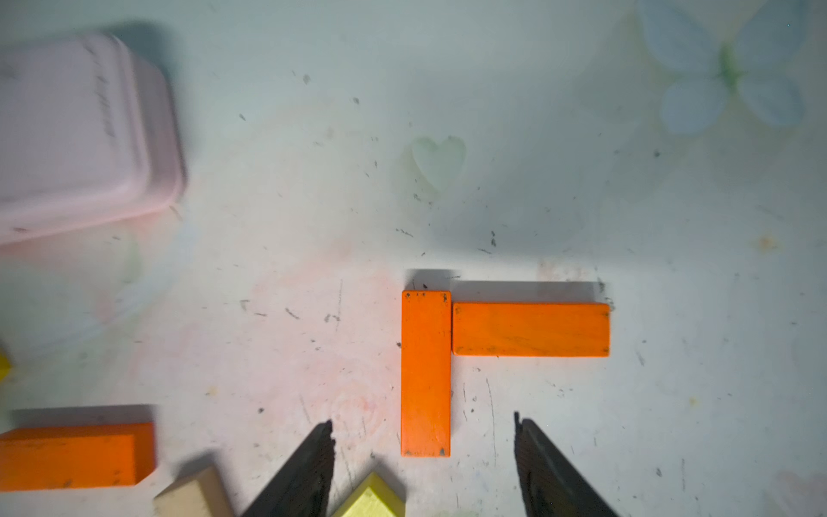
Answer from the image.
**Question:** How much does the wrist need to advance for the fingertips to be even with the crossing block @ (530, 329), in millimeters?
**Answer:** About 72 mm.

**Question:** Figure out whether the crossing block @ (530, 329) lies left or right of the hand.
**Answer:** The crossing block @ (530, 329)? right.

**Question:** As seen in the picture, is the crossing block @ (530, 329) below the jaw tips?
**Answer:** No.

